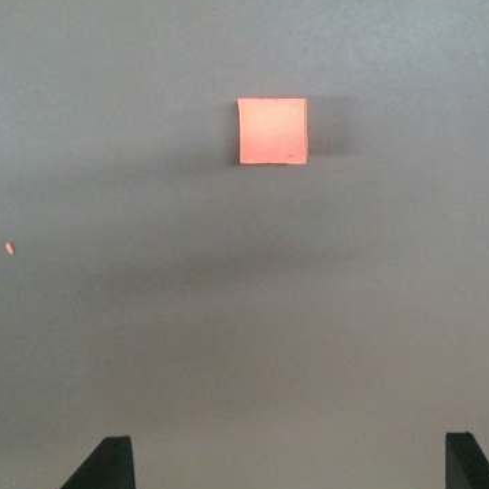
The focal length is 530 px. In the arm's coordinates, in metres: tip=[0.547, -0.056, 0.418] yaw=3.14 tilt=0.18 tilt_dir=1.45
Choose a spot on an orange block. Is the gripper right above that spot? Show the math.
Orange block: pixel (271, 122)
Spot straight below the gripper: (318, 191)
Error right in the picture ≈ -0.042 m
Error up in the picture ≈ 0.075 m
Picture right, in the arm's axes = (cos(yaw), sin(yaw)) = (cos(3.14), sin(3.14)) = (-1.000, 0.002)
Picture up, in the arm's axes = (-sin(yaw), cos(yaw)) = (-0.002, -1.000)
Move = error right × picture right + error up × picture up = -0.042 × (-1.000, 0.002) + 0.075 × (-0.002, -1.000) = (0.042, -0.075) m
Target = tip + move = (0.547, -0.056) + (0.042, -0.075) = (0.589, -0.131) m
Length of the move = √(0.042² + (-0.075)²) = 0.086 m
Lined up (within 0.02 m)? 0.086 ≥ 0.02, so no
